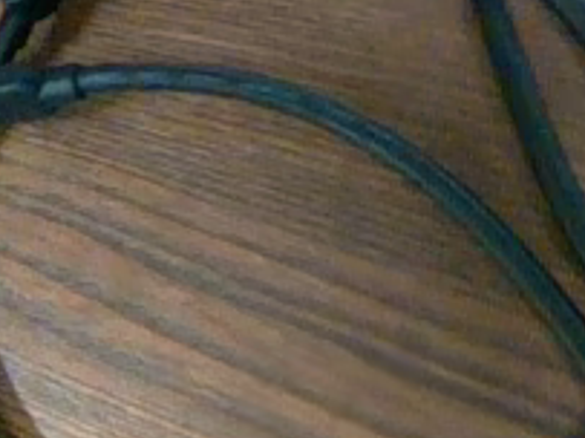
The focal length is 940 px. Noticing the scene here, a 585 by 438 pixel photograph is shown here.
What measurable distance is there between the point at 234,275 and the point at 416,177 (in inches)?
1.57

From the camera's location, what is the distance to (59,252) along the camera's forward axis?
0.658ft

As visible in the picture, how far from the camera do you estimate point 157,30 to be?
20.9 cm

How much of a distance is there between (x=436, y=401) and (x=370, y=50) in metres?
0.07

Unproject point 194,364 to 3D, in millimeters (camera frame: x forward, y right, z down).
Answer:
(185, -20, 29)

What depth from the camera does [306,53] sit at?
19.7 cm

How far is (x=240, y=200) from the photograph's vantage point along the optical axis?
0.631 ft

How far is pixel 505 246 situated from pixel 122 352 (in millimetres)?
78

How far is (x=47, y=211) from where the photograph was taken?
0.20 metres

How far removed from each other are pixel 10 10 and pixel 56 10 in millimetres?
11

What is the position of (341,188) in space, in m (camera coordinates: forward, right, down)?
(0.187, 0.009, -0.006)

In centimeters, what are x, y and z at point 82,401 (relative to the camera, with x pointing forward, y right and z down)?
(19.0, -4.4, 3.8)

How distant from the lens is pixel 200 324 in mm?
187

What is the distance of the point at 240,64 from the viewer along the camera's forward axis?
200mm

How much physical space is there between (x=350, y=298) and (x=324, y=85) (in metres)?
0.04

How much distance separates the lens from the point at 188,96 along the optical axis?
202 millimetres

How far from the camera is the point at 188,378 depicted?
0.18 m
